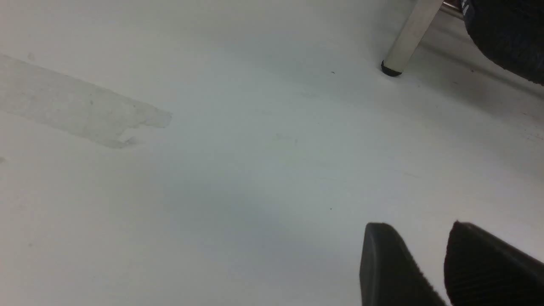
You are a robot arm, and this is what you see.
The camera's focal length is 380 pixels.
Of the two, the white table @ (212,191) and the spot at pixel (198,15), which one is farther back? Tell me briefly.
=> Probably the spot at pixel (198,15).
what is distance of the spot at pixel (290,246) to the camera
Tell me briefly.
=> It's roughly 9.3 inches from the lens.
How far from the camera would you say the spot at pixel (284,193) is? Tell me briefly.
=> Maybe 10.3 inches.
